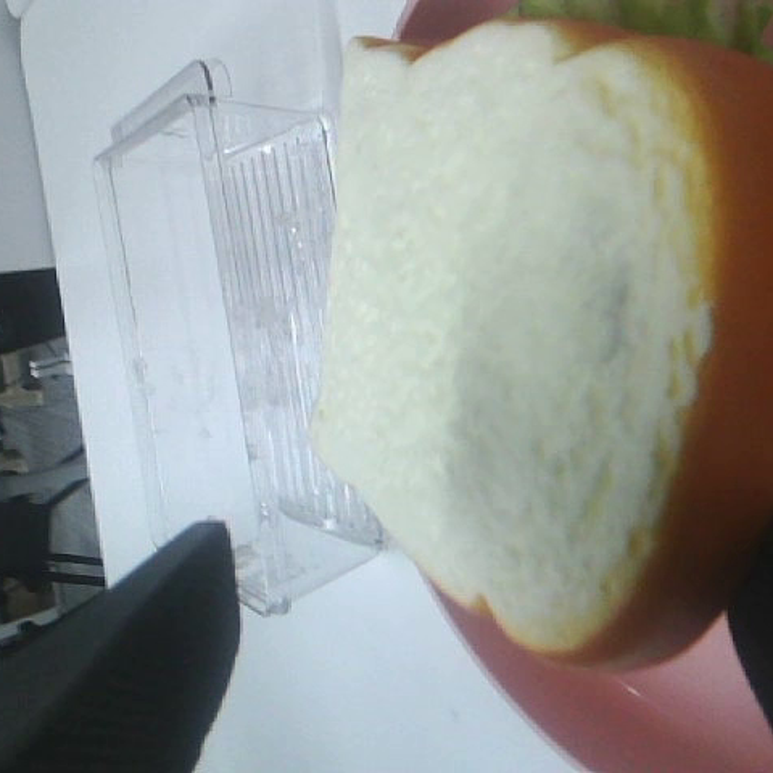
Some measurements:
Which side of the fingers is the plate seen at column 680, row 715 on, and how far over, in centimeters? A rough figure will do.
right 5 cm

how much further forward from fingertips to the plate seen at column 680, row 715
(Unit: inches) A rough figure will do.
approximately 2 in

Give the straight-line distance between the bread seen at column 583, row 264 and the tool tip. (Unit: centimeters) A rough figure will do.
approximately 5 cm

